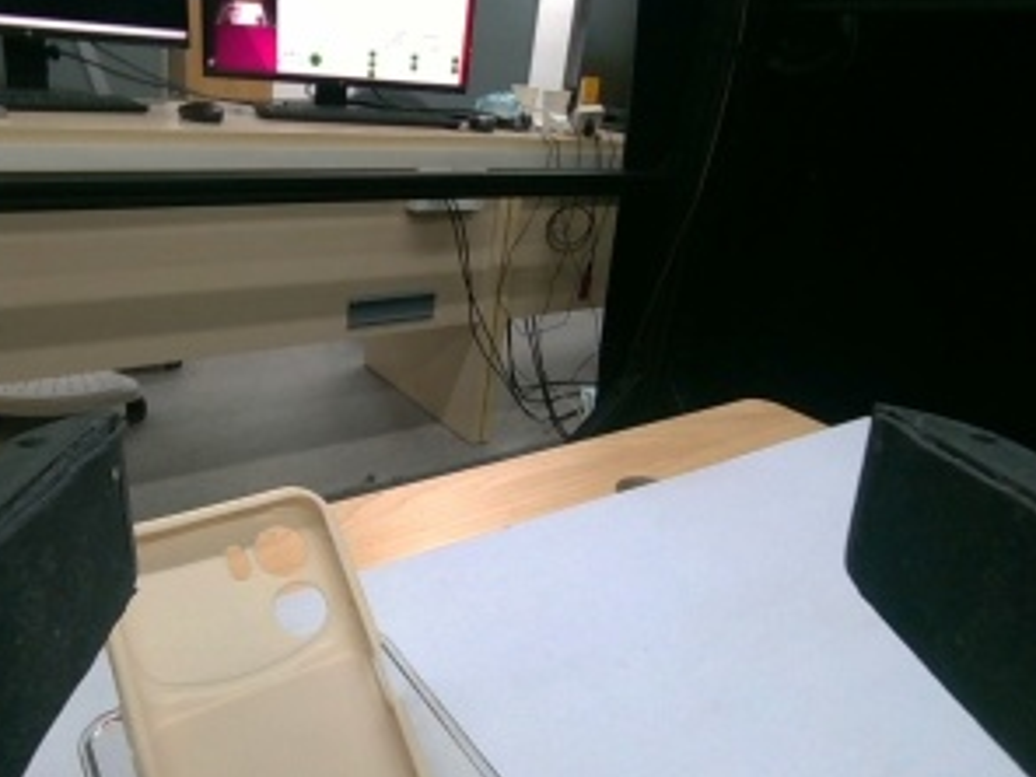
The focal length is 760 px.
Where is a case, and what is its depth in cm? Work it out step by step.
Position in the image: (267, 729)
Endpoints: (123, 707), (375, 644)
Apparent span = √((375 − 123)² + (707 − 644)²) = 260 px
Real span ≈ 8.0 cm
Depth = focal length × real span ÷ apparent span = 760 × 8.0 ÷ 260 = 23.4 cm
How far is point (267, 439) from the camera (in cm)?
184.7
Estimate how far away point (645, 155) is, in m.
1.45
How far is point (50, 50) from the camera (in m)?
1.57
